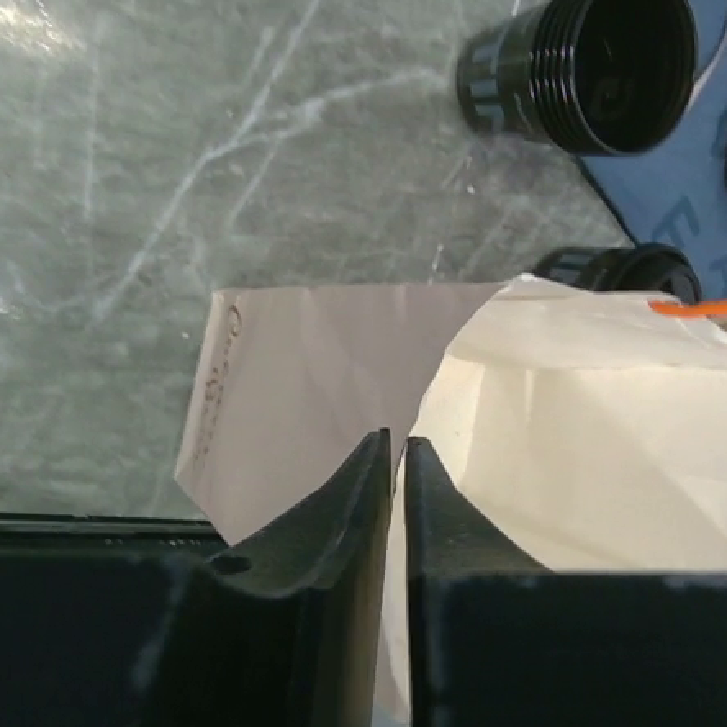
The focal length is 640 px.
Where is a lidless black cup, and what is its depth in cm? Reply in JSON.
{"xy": [606, 89], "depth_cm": 37.8}
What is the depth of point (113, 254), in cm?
34.0
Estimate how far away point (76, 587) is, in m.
0.033
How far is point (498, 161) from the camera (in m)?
0.442
